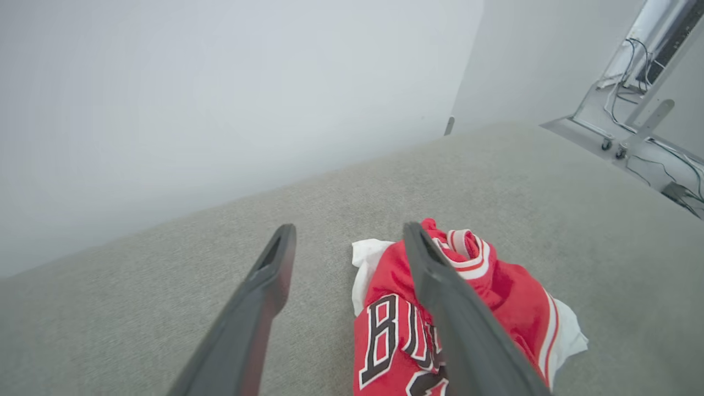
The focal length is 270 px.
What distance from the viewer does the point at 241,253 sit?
32.2 centimetres

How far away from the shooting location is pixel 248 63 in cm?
41.2

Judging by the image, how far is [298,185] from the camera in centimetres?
43.0

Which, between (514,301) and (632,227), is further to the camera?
(632,227)

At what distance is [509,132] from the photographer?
582mm

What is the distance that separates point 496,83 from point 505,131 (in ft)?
1.365

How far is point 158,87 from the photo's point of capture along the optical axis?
0.369 meters

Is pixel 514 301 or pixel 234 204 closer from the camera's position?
pixel 514 301

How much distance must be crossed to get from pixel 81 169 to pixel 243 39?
29.5cm

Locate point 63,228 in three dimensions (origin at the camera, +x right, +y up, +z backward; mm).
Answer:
(-440, -62, -401)

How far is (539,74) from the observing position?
3.332 ft

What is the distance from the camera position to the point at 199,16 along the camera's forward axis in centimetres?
34.8

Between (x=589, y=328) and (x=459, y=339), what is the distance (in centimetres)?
33.3

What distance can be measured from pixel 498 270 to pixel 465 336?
227mm

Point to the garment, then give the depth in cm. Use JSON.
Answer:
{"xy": [396, 330], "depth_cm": 19.8}

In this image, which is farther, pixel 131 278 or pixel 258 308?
pixel 131 278

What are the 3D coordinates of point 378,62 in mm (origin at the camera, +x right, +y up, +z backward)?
(58, 251, -536)

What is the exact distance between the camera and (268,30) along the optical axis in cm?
40.1
